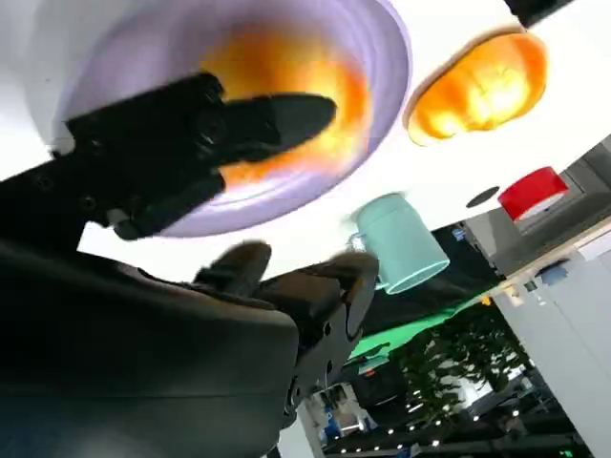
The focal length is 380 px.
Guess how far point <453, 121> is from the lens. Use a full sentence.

Point <453, 121> lies at roughly 26.7 cm from the camera.

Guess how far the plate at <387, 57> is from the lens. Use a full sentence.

The plate at <387, 57> lies at roughly 20.3 cm from the camera.

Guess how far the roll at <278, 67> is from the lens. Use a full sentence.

The roll at <278, 67> lies at roughly 16.9 cm from the camera.

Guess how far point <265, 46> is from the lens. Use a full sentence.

Point <265, 46> lies at roughly 16.6 cm from the camera.

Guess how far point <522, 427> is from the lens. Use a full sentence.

Point <522, 427> lies at roughly 363.1 cm from the camera.

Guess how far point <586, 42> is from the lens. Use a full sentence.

Point <586, 42> lies at roughly 31.5 cm from the camera.

